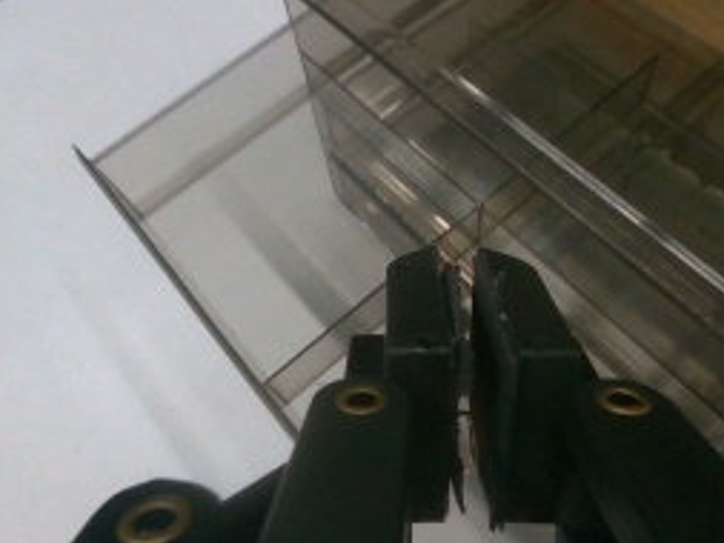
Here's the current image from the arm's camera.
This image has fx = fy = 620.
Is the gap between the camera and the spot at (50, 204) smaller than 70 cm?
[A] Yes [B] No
[A] Yes
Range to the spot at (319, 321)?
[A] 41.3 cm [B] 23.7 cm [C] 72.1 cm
[B] 23.7 cm
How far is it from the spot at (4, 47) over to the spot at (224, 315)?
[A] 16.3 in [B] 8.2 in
[B] 8.2 in
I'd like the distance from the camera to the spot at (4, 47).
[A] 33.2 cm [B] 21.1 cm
[A] 33.2 cm
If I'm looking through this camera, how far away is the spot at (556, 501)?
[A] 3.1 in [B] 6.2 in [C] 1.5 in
[A] 3.1 in
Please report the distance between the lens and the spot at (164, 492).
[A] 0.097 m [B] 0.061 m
[B] 0.061 m
